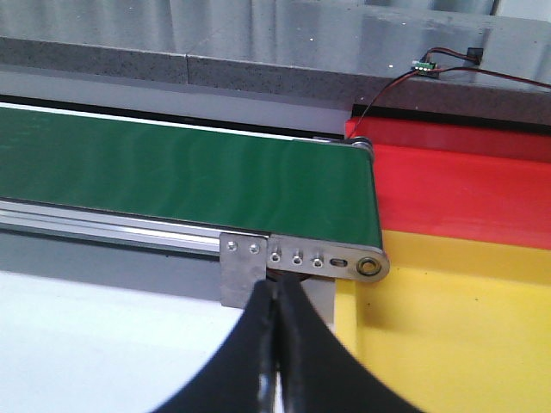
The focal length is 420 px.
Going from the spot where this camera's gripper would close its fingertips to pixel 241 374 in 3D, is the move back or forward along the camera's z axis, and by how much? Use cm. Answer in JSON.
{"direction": "back", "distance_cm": 4.6}

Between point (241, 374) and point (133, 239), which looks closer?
point (241, 374)

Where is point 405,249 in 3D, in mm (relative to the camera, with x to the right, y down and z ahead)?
(114, 45, 365)

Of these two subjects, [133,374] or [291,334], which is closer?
[291,334]

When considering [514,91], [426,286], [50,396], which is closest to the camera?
[50,396]

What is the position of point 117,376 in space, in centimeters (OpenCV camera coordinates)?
(-9.8, 11.4, 27.0)

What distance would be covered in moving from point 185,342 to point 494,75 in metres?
0.486

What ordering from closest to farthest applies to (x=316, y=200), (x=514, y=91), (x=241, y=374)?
(x=241, y=374)
(x=316, y=200)
(x=514, y=91)

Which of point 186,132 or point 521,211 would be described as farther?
point 521,211

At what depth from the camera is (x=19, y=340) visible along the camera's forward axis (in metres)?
0.288

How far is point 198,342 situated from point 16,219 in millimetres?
157

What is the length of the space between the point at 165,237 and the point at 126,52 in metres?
0.352

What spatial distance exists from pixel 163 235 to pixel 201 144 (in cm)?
12.4

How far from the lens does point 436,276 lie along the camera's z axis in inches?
14.14

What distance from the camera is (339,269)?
28.6cm

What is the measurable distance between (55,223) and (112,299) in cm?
7.0

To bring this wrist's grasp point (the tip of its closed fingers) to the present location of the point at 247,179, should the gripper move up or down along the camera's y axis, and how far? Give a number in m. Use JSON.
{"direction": "up", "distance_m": 0.046}

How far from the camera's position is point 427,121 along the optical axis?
0.558 meters

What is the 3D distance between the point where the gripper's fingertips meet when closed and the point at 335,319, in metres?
0.175

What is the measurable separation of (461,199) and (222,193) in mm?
282

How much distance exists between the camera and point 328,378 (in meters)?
0.069

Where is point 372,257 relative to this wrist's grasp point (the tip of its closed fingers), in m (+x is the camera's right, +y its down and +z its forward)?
(0.062, 0.008, 0.163)

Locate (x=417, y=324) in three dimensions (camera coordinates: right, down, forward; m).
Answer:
(0.107, 0.095, 0.314)

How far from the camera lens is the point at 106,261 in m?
0.355

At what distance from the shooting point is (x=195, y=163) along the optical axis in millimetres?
364

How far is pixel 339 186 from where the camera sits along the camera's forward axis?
0.345 metres

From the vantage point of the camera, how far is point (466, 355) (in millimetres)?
293
